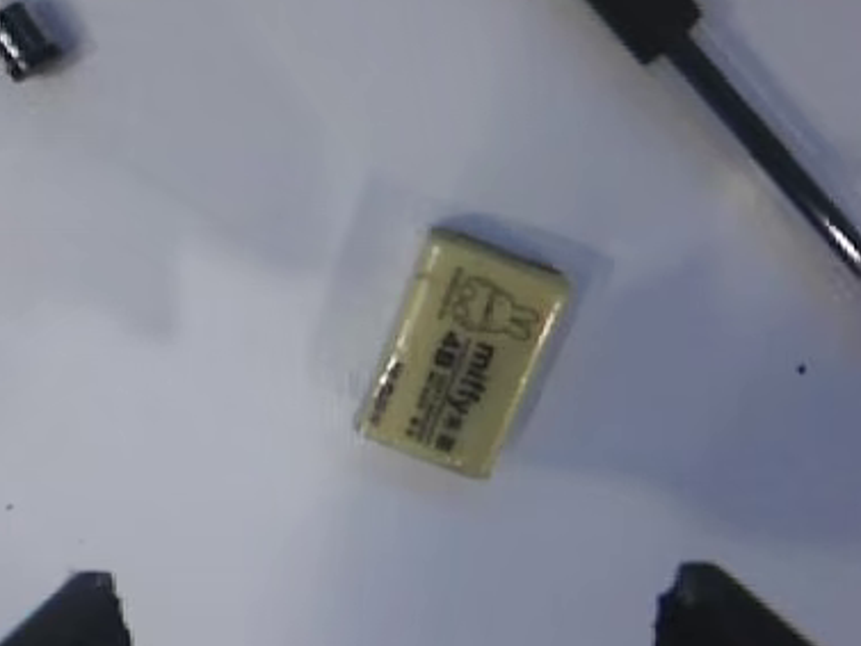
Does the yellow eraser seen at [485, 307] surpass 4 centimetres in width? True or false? false
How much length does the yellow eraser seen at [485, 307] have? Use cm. 3.2
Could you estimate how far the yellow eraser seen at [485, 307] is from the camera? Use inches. 6.3
